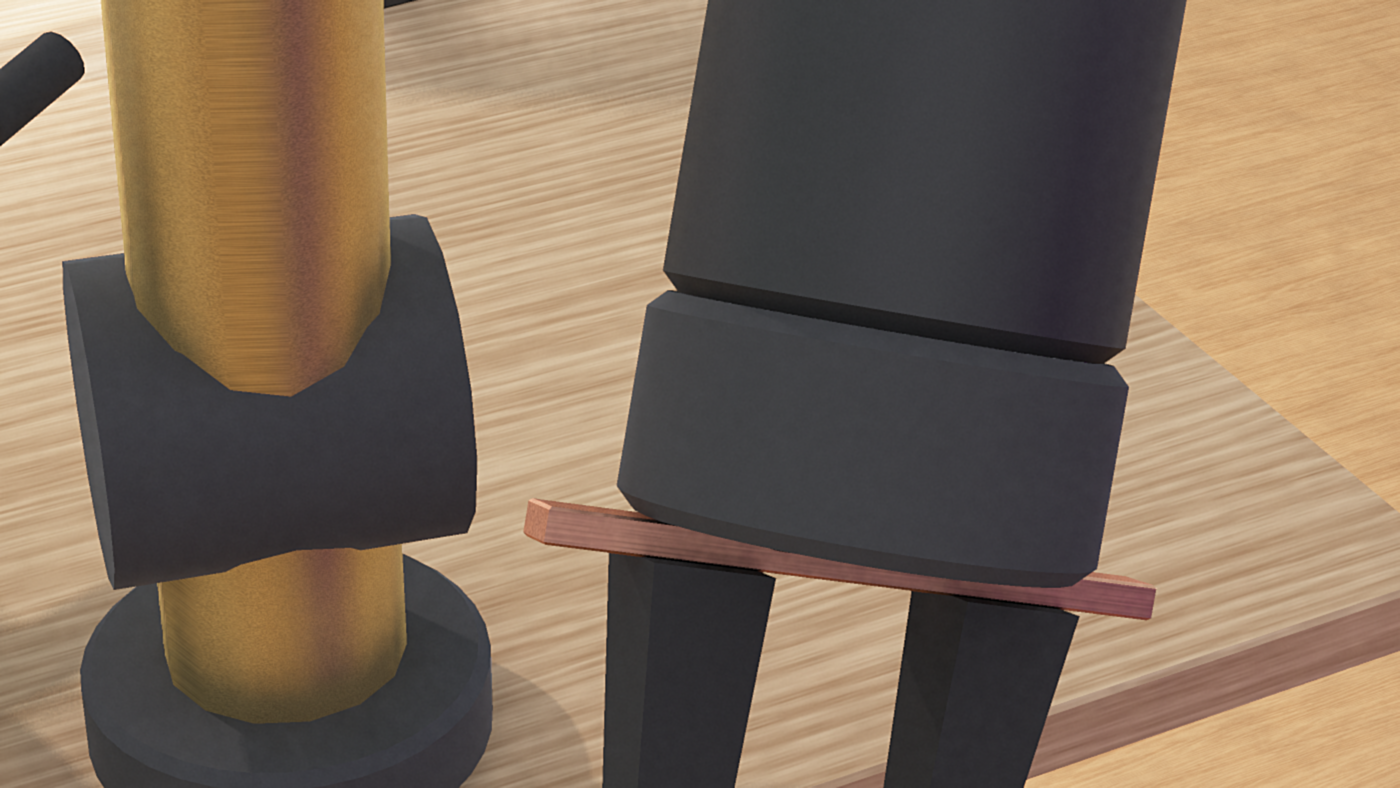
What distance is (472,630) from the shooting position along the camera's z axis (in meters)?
1.04

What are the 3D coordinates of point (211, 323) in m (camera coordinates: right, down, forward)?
(-0.143, -0.021, 0.909)

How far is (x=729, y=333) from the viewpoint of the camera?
46.7 cm

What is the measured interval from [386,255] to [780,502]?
49.3 cm

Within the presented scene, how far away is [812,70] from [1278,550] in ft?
2.35

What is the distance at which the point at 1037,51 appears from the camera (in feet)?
1.51

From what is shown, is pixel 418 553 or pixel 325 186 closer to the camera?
pixel 325 186

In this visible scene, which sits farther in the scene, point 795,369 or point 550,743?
point 550,743

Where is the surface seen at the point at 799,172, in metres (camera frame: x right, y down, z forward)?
(0.015, -0.033, 0.463)

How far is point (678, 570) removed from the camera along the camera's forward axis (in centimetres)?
47.6

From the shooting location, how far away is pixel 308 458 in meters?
0.93

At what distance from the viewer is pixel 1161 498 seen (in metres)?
1.17

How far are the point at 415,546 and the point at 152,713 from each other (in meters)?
0.16

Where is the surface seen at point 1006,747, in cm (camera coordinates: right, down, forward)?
(5.0, 5.7, 50.2)

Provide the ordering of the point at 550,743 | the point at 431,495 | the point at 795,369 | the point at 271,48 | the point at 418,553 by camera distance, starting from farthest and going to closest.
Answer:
the point at 418,553
the point at 550,743
the point at 431,495
the point at 271,48
the point at 795,369

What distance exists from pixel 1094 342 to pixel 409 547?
687 mm

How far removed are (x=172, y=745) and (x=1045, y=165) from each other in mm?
588

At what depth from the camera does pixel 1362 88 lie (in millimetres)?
3227

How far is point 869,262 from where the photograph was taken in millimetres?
459

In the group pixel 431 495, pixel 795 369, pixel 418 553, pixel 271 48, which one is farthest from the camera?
pixel 418 553

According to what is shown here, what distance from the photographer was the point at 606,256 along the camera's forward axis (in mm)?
1314

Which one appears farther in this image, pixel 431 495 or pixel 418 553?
pixel 418 553

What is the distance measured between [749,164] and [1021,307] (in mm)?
46
